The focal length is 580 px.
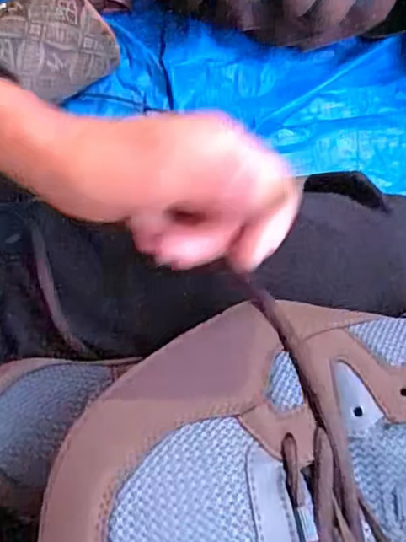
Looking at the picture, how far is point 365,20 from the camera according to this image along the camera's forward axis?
683 mm

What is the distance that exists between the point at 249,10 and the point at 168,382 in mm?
579

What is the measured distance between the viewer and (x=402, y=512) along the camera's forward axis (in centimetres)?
23.9

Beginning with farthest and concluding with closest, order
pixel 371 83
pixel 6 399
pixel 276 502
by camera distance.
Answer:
pixel 371 83
pixel 6 399
pixel 276 502

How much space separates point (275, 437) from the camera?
23.1 cm

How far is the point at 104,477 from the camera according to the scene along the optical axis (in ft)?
0.692

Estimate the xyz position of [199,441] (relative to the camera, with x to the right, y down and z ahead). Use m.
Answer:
(-0.002, 0.057, 0.224)

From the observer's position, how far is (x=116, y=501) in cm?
20.8

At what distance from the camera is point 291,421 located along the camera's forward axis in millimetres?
234

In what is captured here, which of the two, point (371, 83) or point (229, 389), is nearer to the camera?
point (229, 389)

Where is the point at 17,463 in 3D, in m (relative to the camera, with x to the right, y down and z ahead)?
(-0.086, 0.084, 0.292)

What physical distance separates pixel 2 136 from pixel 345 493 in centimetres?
18.7

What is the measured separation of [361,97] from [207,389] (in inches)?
23.11

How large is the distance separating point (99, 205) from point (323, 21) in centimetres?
55.7

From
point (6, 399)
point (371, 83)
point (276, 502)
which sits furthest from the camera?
point (371, 83)

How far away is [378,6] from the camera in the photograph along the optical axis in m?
0.675

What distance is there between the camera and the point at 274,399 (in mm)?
238

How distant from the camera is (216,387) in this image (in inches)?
9.52

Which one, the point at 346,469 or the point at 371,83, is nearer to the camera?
the point at 346,469

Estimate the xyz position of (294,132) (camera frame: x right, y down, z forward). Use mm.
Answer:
(117, -179, 726)

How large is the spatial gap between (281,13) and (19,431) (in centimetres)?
57.9

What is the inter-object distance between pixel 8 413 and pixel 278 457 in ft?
0.447
